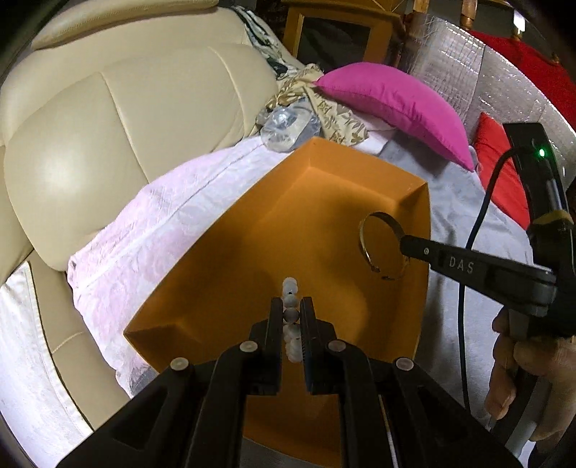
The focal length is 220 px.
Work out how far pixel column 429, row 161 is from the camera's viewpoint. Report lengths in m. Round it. Roughly 0.43 m.
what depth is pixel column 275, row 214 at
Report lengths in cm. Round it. About 29 cm from the camera.
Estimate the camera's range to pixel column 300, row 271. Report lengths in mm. I'd estimate 234 mm.
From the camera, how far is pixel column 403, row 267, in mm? Roughly 238 mm from the viewpoint.
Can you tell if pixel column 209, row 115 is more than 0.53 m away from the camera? no
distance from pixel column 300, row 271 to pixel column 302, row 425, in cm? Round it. Just about 15 cm.
